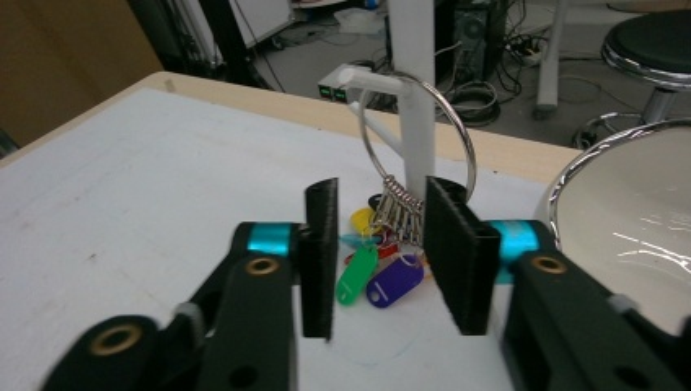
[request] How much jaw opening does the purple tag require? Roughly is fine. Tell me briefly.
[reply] Approximately 2 cm.
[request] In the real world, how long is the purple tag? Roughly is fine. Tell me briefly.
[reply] 4 cm or so.
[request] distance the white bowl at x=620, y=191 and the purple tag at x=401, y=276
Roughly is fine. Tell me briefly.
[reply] Around 13 cm.
